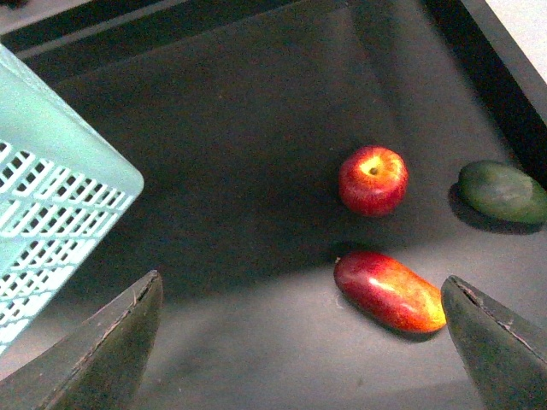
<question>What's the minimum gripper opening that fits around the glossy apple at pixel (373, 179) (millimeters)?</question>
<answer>77 mm.</answer>
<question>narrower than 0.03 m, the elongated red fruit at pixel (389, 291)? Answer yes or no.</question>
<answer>No.</answer>
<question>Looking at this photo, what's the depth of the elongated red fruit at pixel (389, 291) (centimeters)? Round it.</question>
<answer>34 cm.</answer>
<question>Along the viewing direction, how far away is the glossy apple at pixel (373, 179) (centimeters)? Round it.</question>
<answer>38 cm.</answer>
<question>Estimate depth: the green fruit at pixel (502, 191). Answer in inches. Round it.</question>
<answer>14 in.</answer>
